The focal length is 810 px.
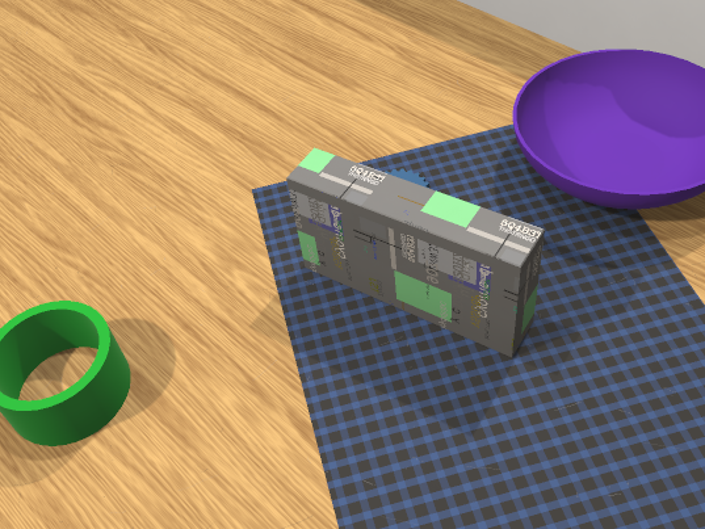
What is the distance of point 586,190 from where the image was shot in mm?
609

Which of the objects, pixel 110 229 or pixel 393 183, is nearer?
pixel 393 183

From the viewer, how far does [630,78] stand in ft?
2.344

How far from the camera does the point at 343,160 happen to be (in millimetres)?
574

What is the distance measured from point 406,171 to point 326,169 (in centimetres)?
15.1

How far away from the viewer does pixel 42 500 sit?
0.533 metres

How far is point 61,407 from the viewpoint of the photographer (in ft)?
1.732

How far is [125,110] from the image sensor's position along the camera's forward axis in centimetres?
80.1

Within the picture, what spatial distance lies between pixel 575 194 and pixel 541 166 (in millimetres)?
34

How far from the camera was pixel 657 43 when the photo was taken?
0.945 meters

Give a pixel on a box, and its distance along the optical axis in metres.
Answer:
[418,248], 0.542 metres

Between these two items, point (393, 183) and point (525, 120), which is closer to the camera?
point (393, 183)

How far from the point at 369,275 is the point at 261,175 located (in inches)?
6.97

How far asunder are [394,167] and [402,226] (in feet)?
0.611

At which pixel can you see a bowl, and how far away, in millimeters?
(630, 127), 708 millimeters

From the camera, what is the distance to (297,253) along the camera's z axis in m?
0.655

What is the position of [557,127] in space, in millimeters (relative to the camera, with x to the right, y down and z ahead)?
(178, -119, 708)

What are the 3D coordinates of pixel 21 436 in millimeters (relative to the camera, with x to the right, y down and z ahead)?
(-234, 122, 566)

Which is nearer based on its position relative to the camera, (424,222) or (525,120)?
(424,222)
